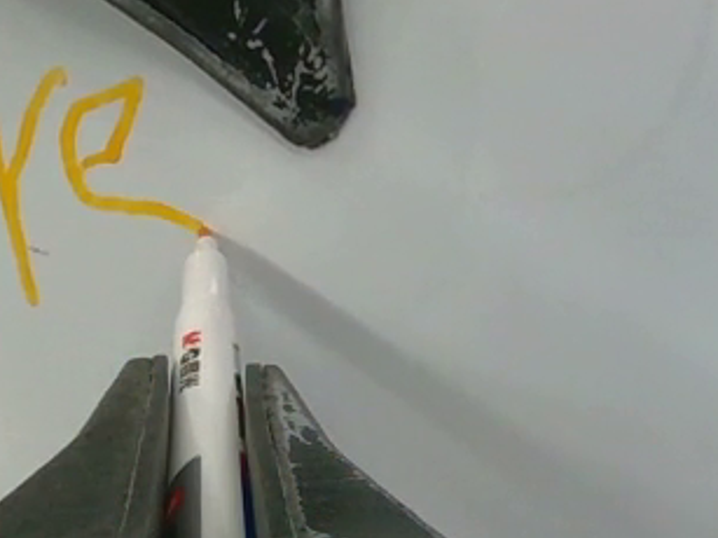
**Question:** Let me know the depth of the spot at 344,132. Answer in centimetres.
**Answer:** 18.0

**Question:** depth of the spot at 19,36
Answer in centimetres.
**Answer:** 17.6

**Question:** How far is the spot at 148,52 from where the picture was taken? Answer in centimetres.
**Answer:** 17.7

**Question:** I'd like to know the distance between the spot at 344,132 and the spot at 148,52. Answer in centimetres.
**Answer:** 3.8

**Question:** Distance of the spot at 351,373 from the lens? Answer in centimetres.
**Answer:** 19.6

